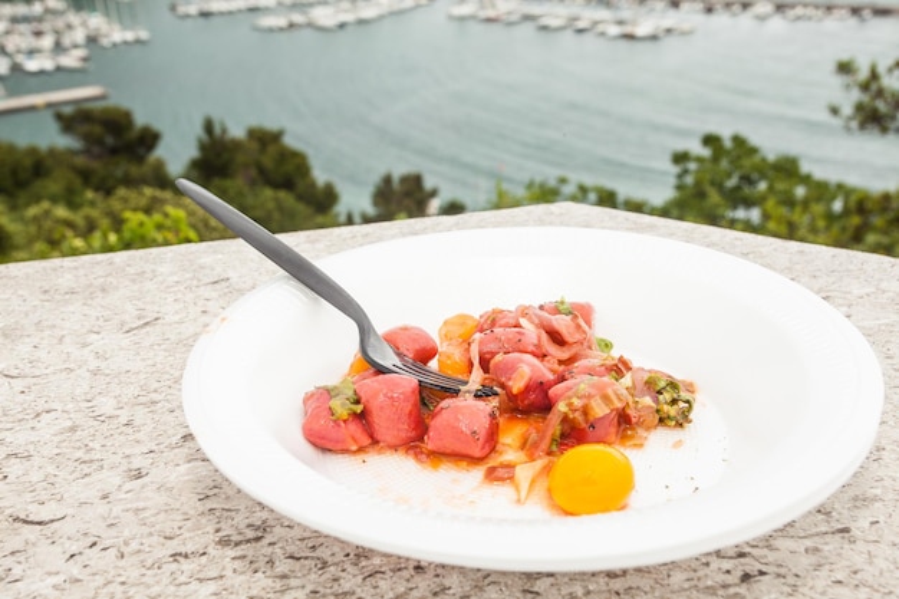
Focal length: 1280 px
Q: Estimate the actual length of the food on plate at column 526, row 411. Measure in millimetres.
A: 117 millimetres
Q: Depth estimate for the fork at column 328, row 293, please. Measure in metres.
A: 0.429 metres
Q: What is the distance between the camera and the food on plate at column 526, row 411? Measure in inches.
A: 15.8 inches
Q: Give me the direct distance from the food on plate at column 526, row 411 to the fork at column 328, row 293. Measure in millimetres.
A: 80 millimetres
